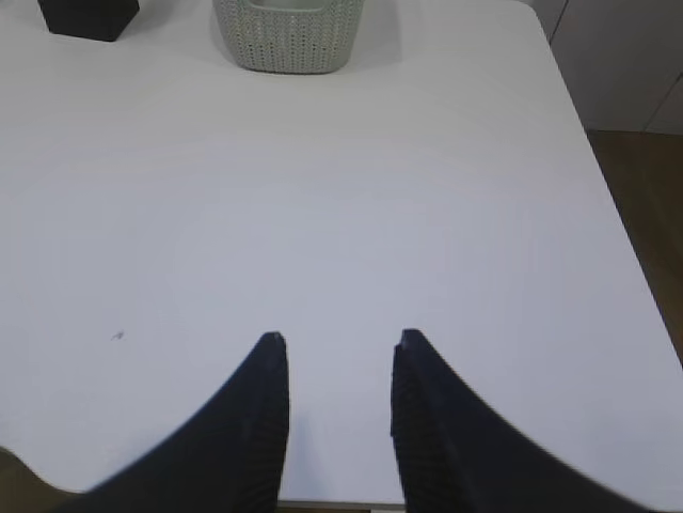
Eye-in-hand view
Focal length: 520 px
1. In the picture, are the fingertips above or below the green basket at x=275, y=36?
Below.
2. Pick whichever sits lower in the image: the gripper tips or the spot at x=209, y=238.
The gripper tips.
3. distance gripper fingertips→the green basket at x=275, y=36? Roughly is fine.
44 cm.
